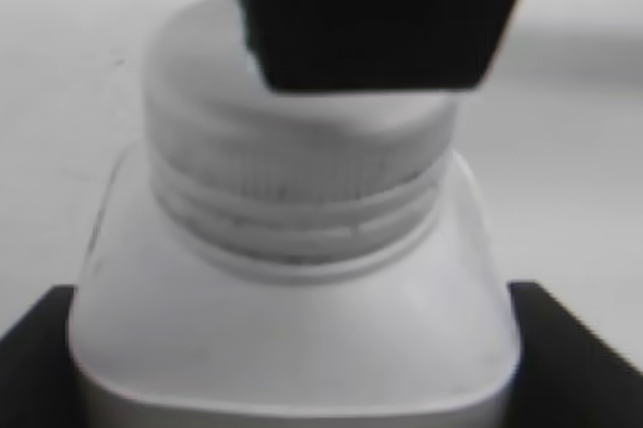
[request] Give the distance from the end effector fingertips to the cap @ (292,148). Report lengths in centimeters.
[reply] 4.5 cm
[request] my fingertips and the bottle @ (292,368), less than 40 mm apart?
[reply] yep
